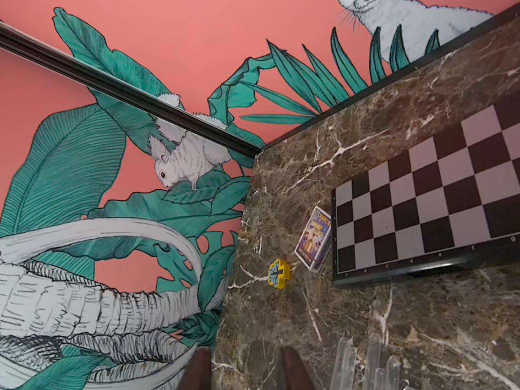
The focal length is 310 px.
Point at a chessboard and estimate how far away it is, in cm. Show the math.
Location: (495, 192)
Edges: (458, 122), (482, 263)
Apparent span = sqrt((482 - 458)**2 + (263 - 122)**2) = 143 px
Physical span ~ 14.4 cm
Distance from the camera = focal length * physical span / apparent span = 310 * 14.4 / 143 = 31.2 cm
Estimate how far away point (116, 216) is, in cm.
74.3
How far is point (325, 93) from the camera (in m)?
0.63
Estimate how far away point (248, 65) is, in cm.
61.4
